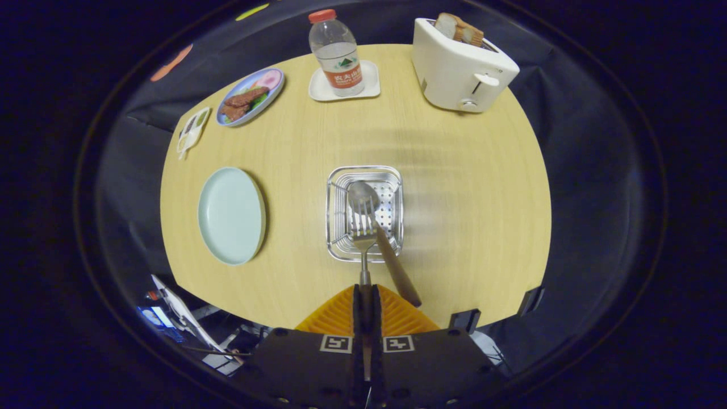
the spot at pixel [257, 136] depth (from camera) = 30 cm
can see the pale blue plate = yes
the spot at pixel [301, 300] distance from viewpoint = 29 cm
